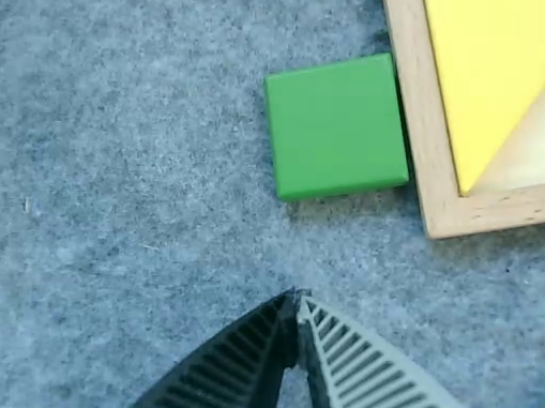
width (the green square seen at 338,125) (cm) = 3.4
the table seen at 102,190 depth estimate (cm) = 14.0
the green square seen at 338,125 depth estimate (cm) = 12.3
